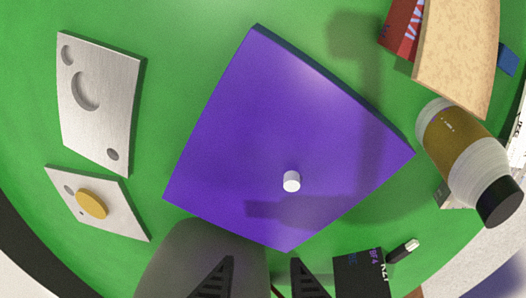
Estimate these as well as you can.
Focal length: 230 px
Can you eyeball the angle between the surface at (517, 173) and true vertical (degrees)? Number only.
90
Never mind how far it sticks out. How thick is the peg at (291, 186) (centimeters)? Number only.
1
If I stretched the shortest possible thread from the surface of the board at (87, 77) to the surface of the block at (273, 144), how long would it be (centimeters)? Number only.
4
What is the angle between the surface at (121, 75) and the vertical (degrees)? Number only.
90
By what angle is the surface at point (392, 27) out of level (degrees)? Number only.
90
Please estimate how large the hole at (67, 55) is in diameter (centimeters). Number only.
2
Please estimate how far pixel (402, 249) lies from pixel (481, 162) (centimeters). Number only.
20
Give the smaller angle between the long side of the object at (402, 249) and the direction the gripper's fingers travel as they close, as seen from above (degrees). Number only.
66
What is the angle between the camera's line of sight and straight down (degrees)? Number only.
36
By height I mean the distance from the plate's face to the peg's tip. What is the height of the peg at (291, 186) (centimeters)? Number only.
1
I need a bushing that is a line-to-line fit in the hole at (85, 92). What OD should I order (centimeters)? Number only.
4
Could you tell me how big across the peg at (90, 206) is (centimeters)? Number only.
5
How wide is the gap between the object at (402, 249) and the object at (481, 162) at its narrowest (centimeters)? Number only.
14
